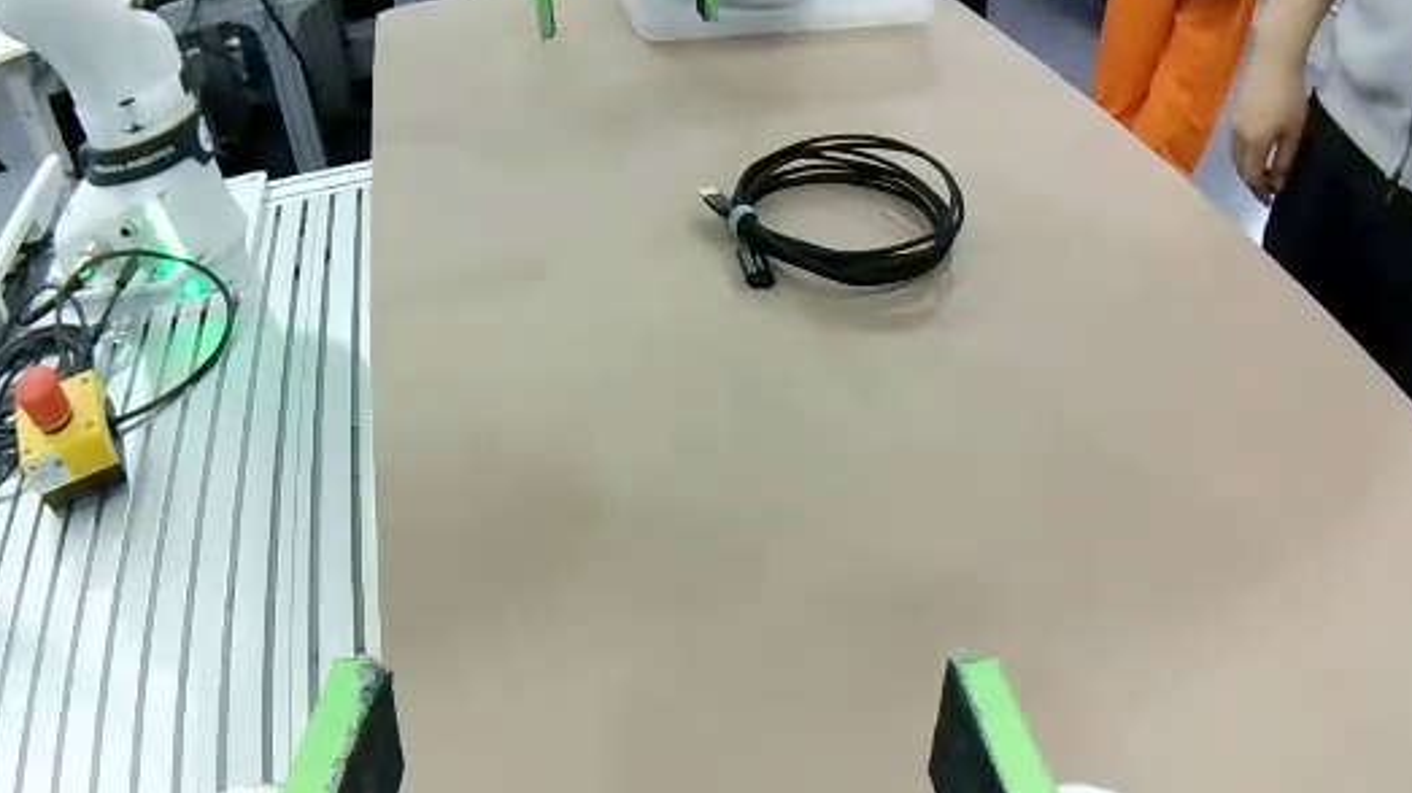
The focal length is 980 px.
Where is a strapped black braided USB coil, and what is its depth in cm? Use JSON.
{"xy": [827, 160], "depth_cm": 66.3}
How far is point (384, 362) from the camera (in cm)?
54.1
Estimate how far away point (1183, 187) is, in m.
0.643
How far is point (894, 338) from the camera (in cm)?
52.9
